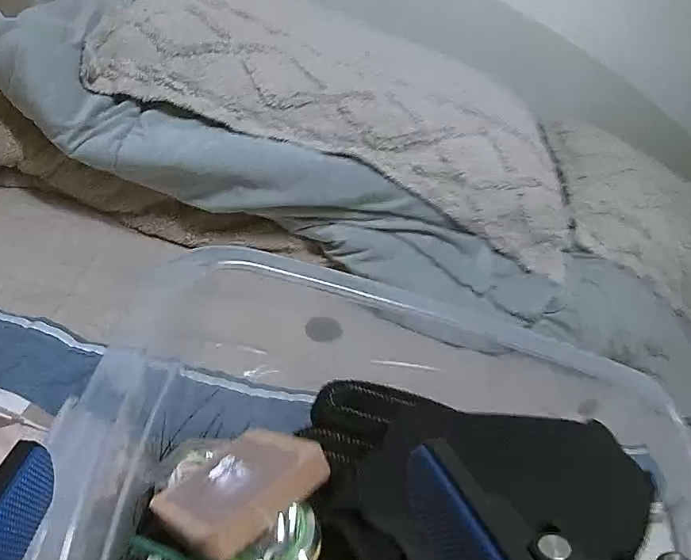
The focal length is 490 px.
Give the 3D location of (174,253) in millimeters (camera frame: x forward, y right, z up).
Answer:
(550, -200, 32)

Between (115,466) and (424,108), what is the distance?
567 mm

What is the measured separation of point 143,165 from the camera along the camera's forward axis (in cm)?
47.8

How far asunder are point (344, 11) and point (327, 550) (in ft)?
2.954

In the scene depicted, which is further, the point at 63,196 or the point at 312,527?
the point at 63,196

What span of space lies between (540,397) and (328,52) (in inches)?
19.90

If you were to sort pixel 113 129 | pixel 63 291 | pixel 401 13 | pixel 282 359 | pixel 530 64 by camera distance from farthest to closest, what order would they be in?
pixel 530 64
pixel 401 13
pixel 113 129
pixel 63 291
pixel 282 359

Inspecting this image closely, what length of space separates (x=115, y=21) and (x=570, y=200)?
2.311ft

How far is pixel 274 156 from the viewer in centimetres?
51.8

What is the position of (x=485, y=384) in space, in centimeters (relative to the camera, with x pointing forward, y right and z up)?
(28.7, 8.8, -6.1)

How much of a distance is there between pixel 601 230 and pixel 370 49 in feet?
1.446

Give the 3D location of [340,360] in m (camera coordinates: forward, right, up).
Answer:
(0.275, -0.002, -0.045)

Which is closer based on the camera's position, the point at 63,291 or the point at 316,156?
the point at 63,291

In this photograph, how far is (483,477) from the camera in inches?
9.20

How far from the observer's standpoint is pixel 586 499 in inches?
9.80

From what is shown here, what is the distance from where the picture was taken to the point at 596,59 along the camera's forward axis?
908 millimetres

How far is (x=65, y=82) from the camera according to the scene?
1.447 feet

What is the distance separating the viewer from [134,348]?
0.178 m

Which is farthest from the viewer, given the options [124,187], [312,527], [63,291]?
[124,187]

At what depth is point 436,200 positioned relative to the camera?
0.583m

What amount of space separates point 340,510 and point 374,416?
7.7 cm

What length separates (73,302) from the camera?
42.5 centimetres

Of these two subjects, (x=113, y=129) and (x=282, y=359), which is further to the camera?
(x=113, y=129)
